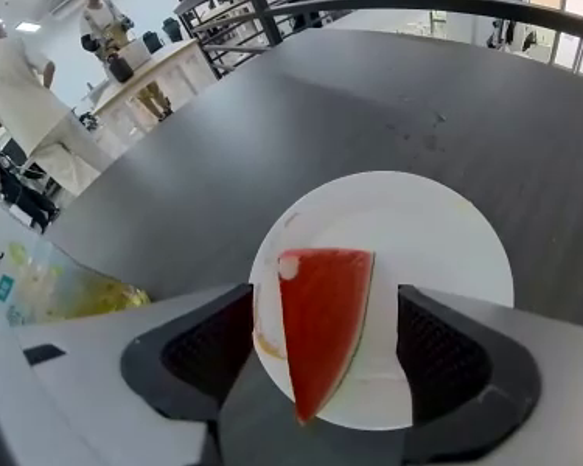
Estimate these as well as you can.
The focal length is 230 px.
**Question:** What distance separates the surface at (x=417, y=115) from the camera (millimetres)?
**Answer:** Roughly 175 millimetres.

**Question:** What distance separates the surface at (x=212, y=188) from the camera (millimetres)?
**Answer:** Roughly 236 millimetres.

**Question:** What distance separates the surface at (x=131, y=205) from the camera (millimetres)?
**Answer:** Roughly 290 millimetres.

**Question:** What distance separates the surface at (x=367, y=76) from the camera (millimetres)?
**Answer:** Roughly 231 millimetres.

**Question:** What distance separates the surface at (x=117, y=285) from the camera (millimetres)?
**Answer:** Roughly 170 millimetres.

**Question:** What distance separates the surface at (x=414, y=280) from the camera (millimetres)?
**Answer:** Roughly 126 millimetres.

